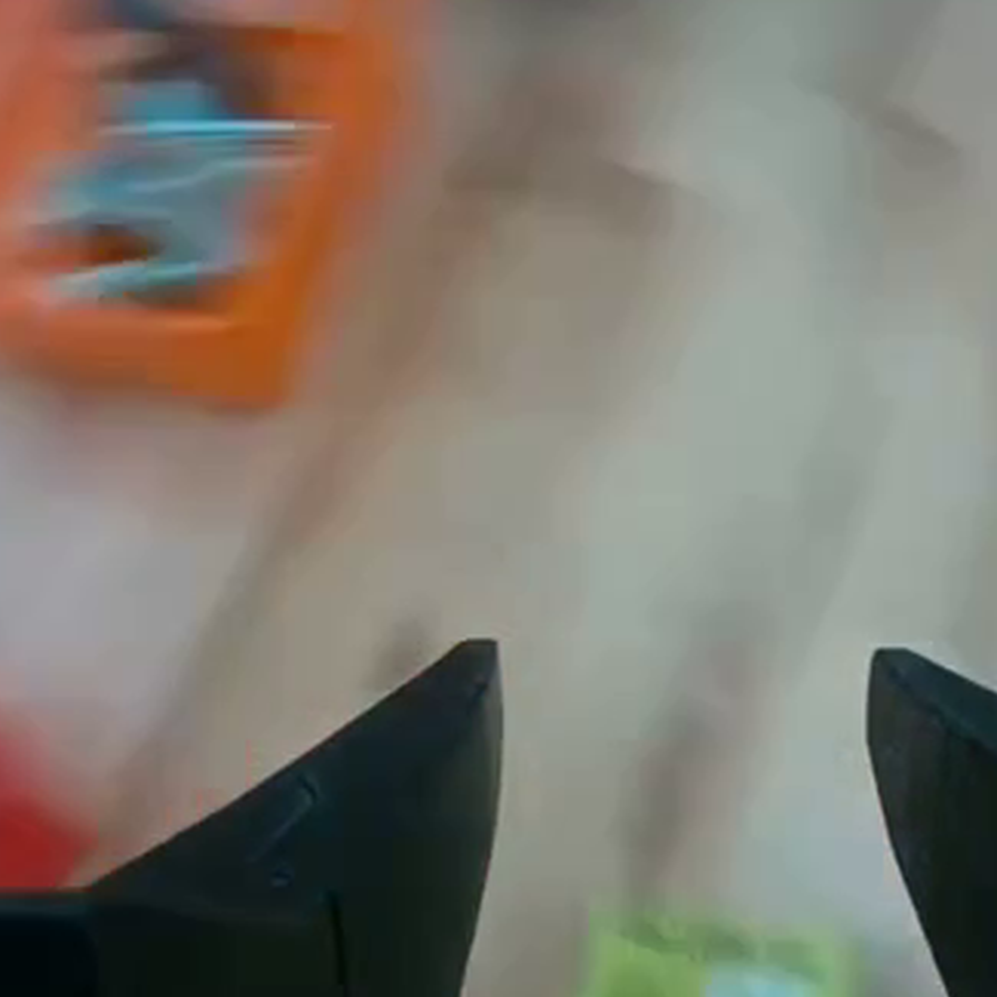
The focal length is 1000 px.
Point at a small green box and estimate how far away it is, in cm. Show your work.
Pixel: (700, 986)
Opposite edges: (584, 986), (857, 986)
Apparent size = 857 − 584 = 273 px
Real size ≈ 5.9 cm
Depth = focal length × real size ÷ apparent size = 1000 × 5.9 ÷ 273 = 21.6 cm
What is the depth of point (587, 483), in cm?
27.5
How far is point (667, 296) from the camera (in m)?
0.308
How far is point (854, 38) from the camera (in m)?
0.370
